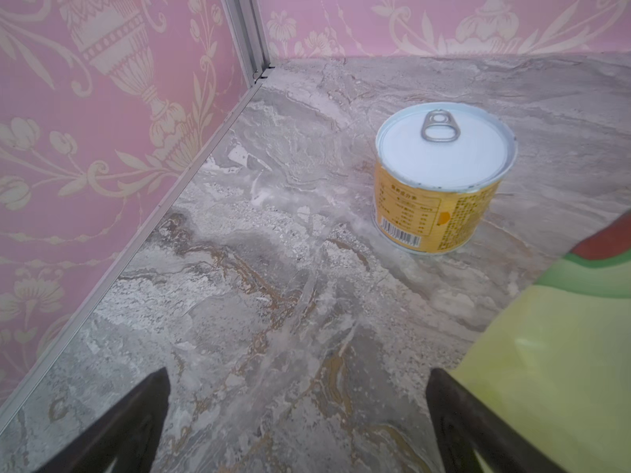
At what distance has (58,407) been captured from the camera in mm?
162

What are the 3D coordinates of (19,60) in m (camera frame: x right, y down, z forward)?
(-0.222, -0.124, 0.181)

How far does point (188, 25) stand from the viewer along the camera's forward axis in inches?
12.36

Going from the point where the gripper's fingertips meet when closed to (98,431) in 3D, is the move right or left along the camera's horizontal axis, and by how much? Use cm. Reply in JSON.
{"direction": "left", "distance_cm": 4.8}

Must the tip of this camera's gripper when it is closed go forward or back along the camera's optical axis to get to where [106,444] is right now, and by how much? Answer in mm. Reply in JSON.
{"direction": "back", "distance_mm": 31}

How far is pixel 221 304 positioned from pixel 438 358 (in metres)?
0.14

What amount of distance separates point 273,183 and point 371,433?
19.3 cm

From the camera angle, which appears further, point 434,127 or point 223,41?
point 223,41

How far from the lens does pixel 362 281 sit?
0.19 m

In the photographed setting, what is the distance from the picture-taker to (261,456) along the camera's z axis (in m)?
0.14

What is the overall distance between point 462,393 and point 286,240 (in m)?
0.15

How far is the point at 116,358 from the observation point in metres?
0.17

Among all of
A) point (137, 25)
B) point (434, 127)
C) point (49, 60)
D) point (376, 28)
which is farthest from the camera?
point (376, 28)

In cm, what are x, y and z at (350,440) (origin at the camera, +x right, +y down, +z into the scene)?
(1.7, 9.8, 14.0)

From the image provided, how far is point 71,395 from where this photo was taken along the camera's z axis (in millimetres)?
165

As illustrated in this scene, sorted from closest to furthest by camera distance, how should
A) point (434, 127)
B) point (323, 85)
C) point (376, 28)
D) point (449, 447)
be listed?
point (449, 447) < point (434, 127) < point (323, 85) < point (376, 28)

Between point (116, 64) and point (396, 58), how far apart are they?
0.32 meters

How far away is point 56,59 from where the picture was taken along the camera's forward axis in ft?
0.66

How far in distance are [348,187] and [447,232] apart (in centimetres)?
9.1

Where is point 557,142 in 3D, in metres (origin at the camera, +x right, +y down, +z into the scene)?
(0.200, -0.074, 0.235)

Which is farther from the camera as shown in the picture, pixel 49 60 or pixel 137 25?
pixel 137 25

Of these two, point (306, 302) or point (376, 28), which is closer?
point (306, 302)

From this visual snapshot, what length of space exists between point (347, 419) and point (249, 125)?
0.29m

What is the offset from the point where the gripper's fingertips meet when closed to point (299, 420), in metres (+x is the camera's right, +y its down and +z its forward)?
(-0.002, 0.045, 0.052)

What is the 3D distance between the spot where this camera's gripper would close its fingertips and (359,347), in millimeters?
78

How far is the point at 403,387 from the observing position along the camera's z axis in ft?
0.49

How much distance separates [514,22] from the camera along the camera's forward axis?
0.32m
